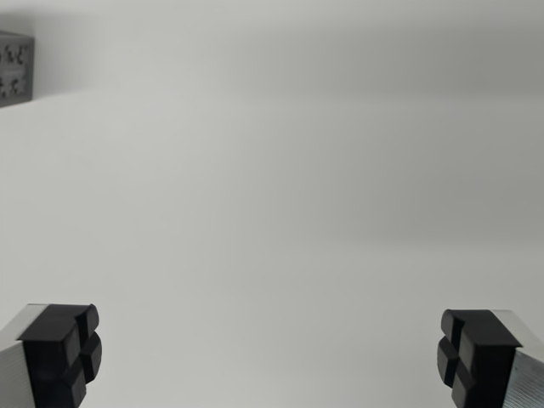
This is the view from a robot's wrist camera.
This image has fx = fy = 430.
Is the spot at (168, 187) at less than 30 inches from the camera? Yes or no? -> yes
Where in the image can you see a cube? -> (15, 70)
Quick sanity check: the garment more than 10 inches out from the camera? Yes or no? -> No garment in view, so I can't say.
